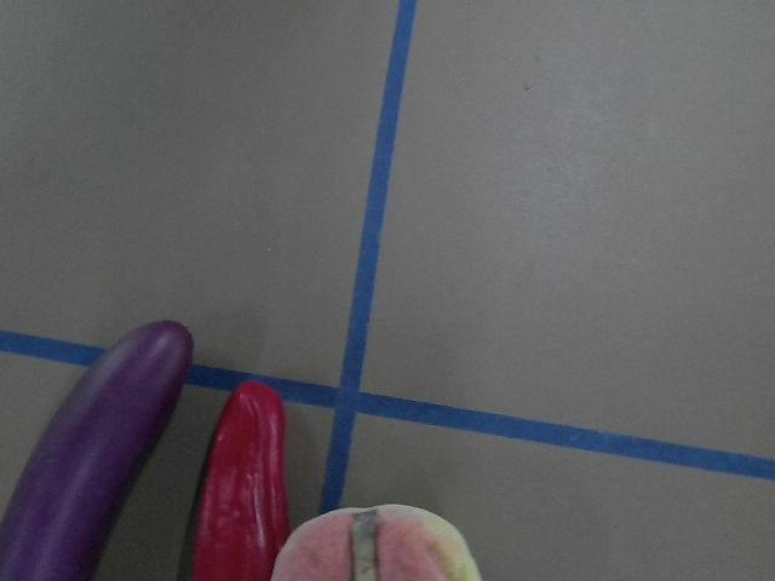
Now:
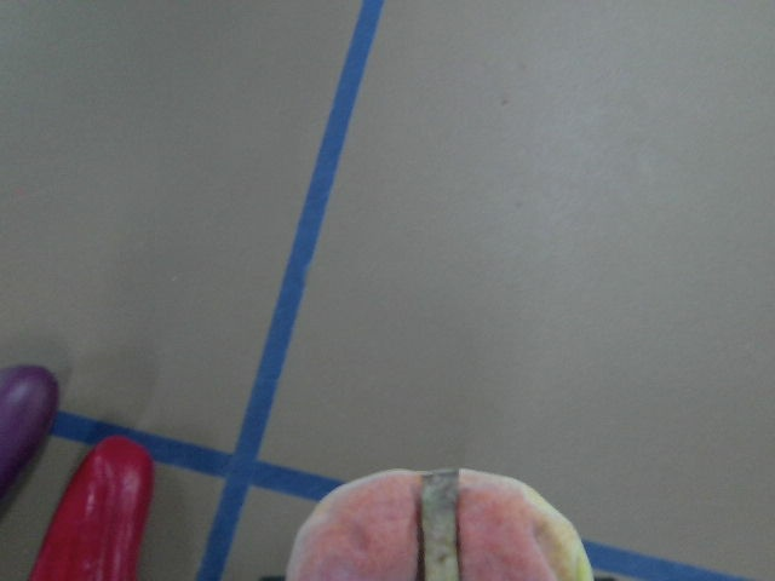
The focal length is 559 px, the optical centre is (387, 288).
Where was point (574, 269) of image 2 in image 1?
[567, 255]
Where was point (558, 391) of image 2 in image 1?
[561, 356]
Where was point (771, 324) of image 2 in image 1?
[737, 291]
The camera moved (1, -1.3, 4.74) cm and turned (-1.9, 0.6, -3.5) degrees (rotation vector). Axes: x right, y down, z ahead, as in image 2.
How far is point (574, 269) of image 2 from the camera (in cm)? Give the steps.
Same point in image 1: (567, 255)
Lens distortion: small
Corrected for the turn = (567, 255) rotated by (1.9, -0.6, 3.5) degrees = (563, 247)
Parallax in y = 247 - 269 = -22 px
Pixels from centre = 247 - 288 = -41 px
Depth = (focal length · move down - pixels from centre · move ahead) / parallax = (559 · (-1.3) - (-41) · 4.74) / (-22) = (-726.7 - (-194.34)) / (-22) = -532.36 / (-22) = 24.2 cm
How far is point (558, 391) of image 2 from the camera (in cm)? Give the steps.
Same point in image 1: (561, 356)
Lens distortion: small
Corrected for the turn = (561, 356) rotated by (1.9, -0.6, 3.5) degrees = (550, 347)
Parallax in y = 347 - 391 = -44 px
Pixels from centre = 347 - 288 = 59 px
Depth = (focal length · move down - pixels from centre · move ahead) / parallax = (559 · (-1.3) - 59 · 4.74) / (-44) = (-726.7 - 279.66) / (-44) = -1006.36 / (-44) = 22.9 cm
